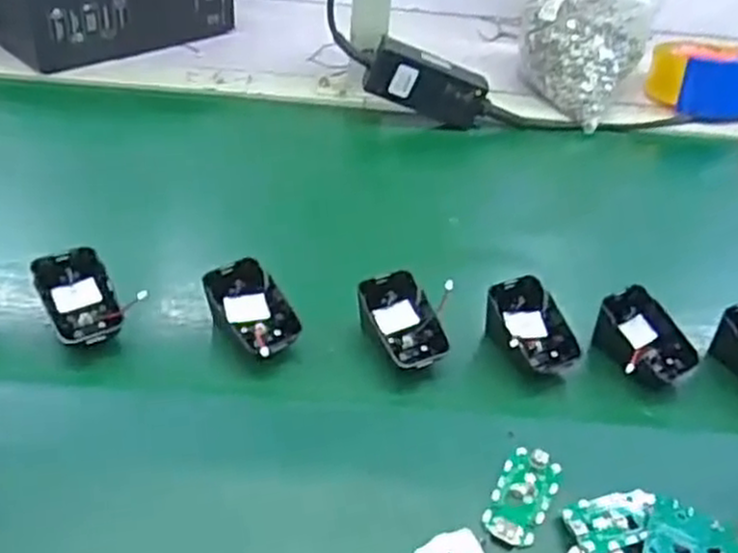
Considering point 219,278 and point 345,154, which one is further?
point 345,154

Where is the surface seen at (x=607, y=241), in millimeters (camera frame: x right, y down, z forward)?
(266, -39, 852)

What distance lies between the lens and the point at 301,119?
0.844m

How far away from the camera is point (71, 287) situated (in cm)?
51.9

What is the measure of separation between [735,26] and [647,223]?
363mm

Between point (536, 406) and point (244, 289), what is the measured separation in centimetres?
21.2

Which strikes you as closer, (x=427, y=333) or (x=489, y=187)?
(x=427, y=333)

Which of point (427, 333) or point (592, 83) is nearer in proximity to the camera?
point (427, 333)

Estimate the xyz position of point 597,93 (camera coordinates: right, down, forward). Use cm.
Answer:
(23.6, -18.8, 78.9)

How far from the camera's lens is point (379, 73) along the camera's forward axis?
2.401 ft

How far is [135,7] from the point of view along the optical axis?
81.5 cm

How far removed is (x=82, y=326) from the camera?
1.648 ft

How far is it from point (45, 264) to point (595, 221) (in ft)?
1.894

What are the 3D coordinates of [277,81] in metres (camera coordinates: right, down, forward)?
(-0.097, -0.208, 0.816)

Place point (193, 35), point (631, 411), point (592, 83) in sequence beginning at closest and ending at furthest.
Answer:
point (631, 411)
point (592, 83)
point (193, 35)

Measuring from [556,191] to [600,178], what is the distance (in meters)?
0.051

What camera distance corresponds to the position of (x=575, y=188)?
826 millimetres

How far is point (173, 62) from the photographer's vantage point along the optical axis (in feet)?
2.722

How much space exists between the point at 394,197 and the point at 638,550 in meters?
0.502

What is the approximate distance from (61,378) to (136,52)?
483 millimetres

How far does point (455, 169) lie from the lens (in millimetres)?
814

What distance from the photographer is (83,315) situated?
0.506 m

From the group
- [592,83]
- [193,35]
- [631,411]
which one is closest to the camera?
[631,411]
